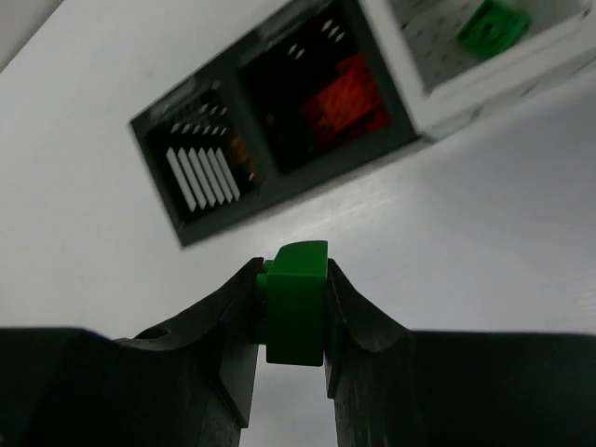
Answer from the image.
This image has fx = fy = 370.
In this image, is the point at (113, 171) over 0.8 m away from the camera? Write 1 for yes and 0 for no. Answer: 0
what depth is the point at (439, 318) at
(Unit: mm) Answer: Depth: 341 mm.
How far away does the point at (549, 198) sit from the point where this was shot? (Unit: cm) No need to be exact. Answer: Looks like 29 cm.
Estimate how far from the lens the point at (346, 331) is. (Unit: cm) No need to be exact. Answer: It's roughly 8 cm from the lens.
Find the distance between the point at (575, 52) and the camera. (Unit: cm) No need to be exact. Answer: Somewhere near 17 cm.
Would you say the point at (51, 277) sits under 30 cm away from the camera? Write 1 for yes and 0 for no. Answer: 0
